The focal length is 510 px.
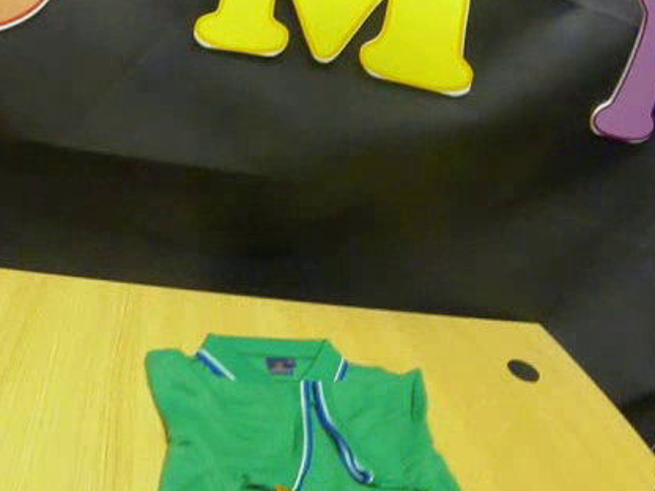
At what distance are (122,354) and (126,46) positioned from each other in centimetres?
37.6

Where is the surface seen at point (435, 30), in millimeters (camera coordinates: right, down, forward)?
(156, -296, 569)

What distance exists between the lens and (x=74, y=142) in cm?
51.1

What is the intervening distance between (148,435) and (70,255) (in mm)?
331

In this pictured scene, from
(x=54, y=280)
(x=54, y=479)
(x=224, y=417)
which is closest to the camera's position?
(x=54, y=479)

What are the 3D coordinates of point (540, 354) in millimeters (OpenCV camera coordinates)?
(330, 169, 685)

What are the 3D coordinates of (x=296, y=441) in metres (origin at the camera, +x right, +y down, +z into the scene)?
(-0.017, 0.190, 0.404)

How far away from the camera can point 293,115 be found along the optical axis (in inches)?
23.02

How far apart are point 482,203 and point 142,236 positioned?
467mm

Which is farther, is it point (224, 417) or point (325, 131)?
point (325, 131)

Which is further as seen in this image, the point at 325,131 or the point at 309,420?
the point at 325,131

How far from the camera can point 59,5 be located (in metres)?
0.425

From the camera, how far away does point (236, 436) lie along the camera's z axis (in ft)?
1.279

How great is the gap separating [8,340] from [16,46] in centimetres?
36.7

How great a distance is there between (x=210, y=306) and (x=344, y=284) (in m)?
0.203

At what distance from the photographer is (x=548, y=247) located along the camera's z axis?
29.38 inches

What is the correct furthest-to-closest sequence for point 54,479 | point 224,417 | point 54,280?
point 54,280
point 224,417
point 54,479

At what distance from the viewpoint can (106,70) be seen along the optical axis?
0.480m

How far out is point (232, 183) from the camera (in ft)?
1.994

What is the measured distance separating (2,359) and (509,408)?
557 mm

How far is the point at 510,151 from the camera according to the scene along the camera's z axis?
2.171 ft

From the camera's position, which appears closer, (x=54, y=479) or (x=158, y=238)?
(x=54, y=479)

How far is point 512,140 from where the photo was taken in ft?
2.147
